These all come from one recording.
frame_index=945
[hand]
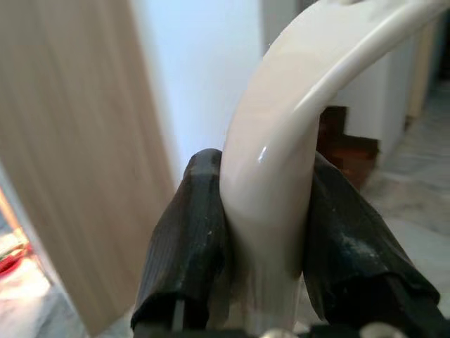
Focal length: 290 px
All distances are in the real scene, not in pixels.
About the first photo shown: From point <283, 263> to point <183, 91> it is 78.3 cm.
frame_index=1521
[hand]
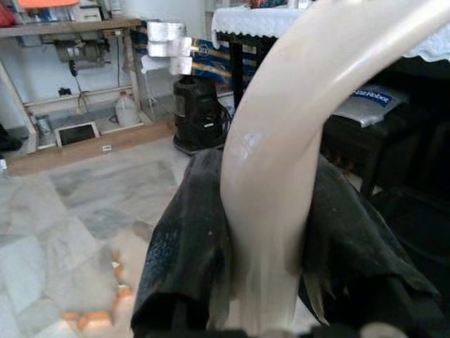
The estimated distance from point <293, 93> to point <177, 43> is 161.0 cm.
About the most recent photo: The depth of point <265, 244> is 6.5 cm.
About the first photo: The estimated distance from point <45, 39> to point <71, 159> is 31.9 cm.
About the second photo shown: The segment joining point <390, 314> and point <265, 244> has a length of 3.9 cm.
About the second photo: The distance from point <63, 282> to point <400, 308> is 111.5 cm.
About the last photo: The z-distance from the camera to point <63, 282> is 94.8 cm.
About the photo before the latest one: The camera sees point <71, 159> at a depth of 79.2 cm.
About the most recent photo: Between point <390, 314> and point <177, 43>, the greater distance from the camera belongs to point <177, 43>.
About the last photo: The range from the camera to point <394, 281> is 7.3 cm.
